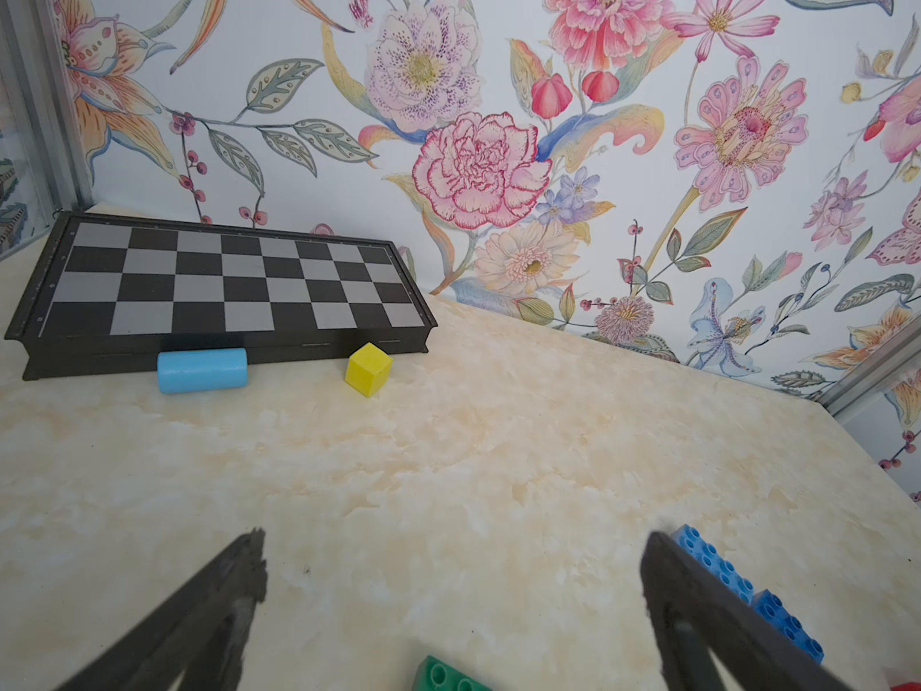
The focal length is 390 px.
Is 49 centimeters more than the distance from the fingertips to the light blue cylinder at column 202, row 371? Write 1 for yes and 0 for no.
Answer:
1
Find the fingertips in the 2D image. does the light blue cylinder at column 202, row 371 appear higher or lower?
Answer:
higher
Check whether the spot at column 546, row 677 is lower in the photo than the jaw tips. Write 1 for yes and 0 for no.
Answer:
1
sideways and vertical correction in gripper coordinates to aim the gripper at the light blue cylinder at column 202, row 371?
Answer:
left: 18.9 centimeters / down: 6.4 centimeters
